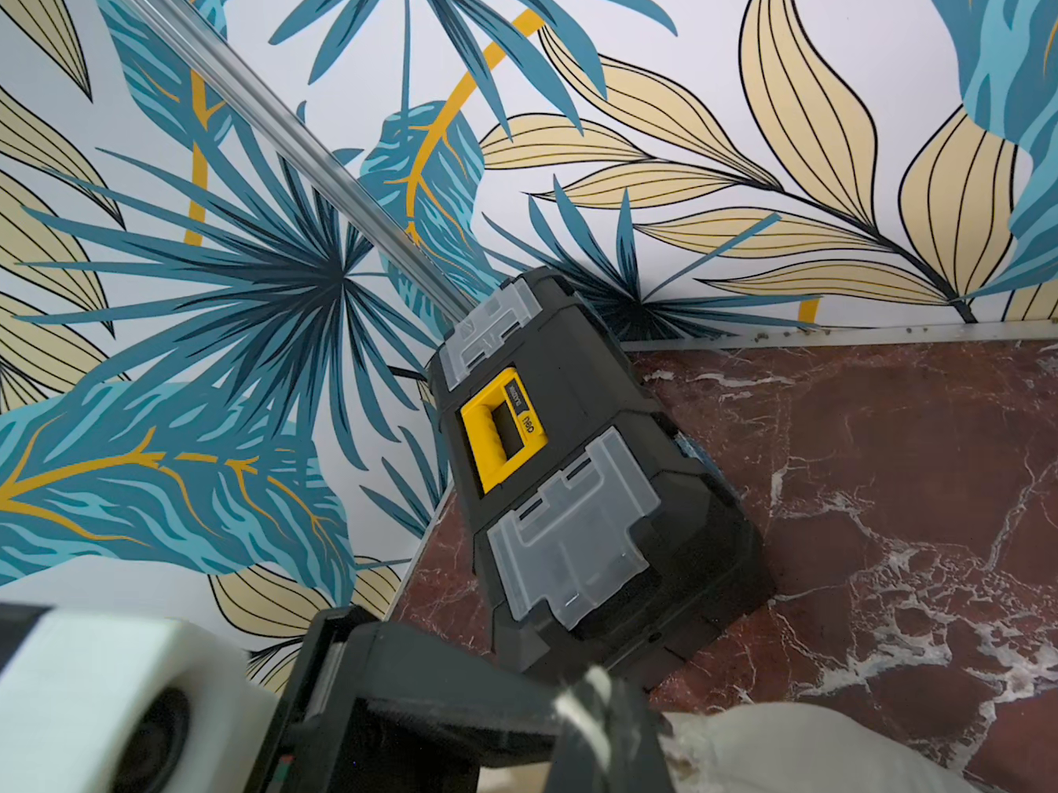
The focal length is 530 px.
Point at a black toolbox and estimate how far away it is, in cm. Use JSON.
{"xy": [613, 538], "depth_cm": 36.2}
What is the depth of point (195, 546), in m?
0.593
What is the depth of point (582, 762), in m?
0.073
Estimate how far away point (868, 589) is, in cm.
43.4
